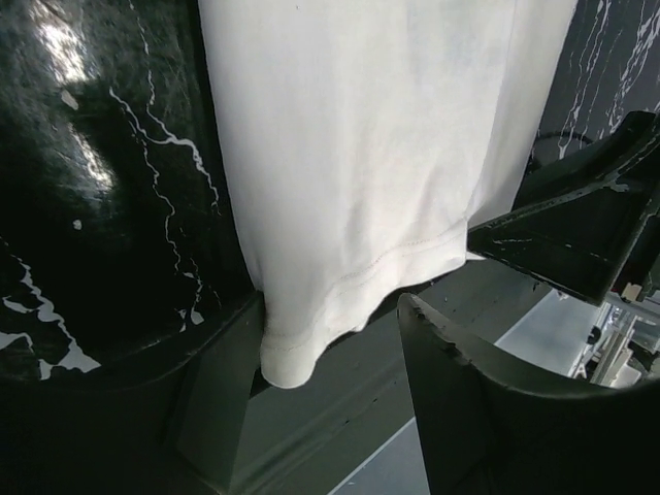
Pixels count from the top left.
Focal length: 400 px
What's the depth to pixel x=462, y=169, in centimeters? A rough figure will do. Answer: 18 cm
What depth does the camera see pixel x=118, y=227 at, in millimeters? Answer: 107 mm
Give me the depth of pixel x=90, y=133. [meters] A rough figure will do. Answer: 0.09 m
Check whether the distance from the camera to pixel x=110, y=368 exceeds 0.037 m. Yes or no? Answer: yes
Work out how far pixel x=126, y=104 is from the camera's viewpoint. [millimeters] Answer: 97 mm
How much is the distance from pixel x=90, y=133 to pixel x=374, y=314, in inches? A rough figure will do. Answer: 6 in
